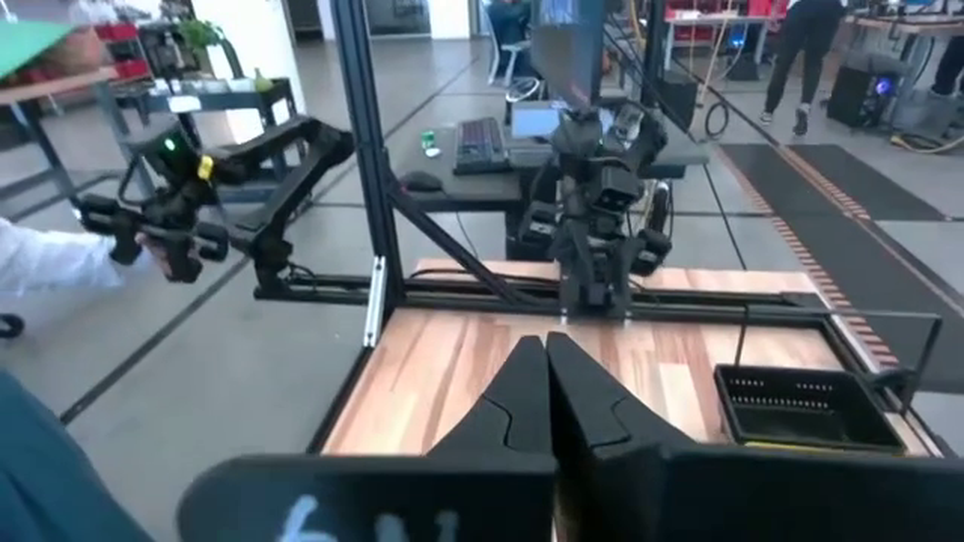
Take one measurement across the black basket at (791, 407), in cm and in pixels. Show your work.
Physical size ≈ 16.3 cm
Opposite edges: (721, 403), (881, 413)
Size in pixels = √((881 − 721)² + (413 − 403)²) = 160 px
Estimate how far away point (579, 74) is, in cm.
104.0
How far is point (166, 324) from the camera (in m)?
2.428
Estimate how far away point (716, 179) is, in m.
3.542
